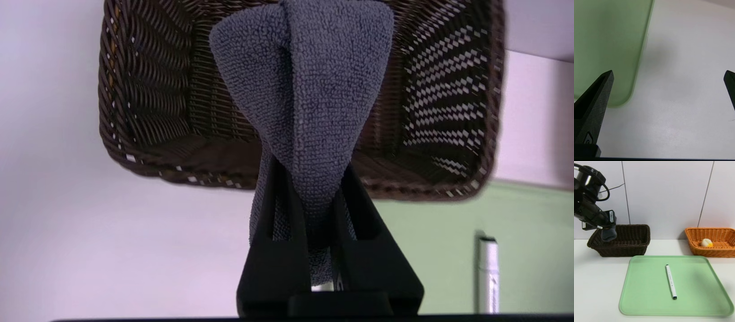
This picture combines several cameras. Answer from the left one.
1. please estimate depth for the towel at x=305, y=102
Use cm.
about 9.0 cm
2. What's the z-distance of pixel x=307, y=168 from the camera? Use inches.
about 3.8 in
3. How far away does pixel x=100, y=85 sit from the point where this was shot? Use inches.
about 7.6 in
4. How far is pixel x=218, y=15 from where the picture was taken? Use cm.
about 30.2 cm
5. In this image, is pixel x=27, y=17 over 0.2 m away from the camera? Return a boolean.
true
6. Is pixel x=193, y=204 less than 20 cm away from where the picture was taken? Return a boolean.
false
